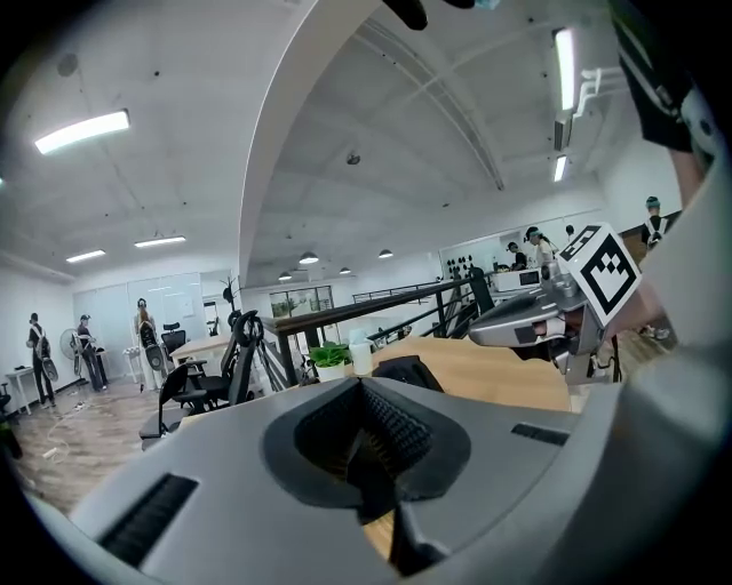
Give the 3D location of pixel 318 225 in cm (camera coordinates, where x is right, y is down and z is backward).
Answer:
(-155.1, -220.7, -536.1)

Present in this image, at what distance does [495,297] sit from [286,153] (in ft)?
13.811

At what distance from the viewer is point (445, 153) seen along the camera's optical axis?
3.011 meters

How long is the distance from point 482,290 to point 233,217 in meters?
5.543

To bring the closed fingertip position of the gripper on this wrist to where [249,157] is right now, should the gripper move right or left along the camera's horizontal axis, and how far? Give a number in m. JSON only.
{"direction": "left", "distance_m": 0.848}

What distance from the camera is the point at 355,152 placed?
6.749 feet

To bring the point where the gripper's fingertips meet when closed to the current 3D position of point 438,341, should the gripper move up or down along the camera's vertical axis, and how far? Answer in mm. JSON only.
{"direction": "down", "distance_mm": 222}

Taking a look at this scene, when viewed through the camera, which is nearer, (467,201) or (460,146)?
(460,146)

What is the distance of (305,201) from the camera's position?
4118 mm

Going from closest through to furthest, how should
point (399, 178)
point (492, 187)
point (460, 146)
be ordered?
1. point (460, 146)
2. point (399, 178)
3. point (492, 187)

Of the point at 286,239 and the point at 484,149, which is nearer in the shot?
the point at 484,149

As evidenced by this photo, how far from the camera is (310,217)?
15.794ft

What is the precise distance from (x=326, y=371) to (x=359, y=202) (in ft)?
16.769

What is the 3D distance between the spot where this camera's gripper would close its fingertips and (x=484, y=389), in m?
0.511

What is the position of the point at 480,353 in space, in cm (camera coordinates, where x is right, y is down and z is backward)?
(49.0, 26.1, -63.2)

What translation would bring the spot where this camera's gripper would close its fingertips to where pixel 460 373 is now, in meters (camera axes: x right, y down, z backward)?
(0.329, 0.235, -0.428)

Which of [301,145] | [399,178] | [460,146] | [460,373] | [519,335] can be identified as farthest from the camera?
[399,178]

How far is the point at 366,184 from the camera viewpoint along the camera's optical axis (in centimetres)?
395.5

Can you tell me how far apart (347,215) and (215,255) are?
4.222 meters

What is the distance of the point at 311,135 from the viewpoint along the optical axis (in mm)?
2208

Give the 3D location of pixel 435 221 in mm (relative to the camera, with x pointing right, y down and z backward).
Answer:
(2625, -2709, -5992)

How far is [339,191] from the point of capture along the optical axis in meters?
4.039

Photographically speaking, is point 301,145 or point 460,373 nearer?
point 460,373

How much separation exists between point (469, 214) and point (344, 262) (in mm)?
5260

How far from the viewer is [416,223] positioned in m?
6.380

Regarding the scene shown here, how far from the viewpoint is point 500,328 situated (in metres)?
0.164

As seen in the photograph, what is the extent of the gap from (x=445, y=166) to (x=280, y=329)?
15.968 feet
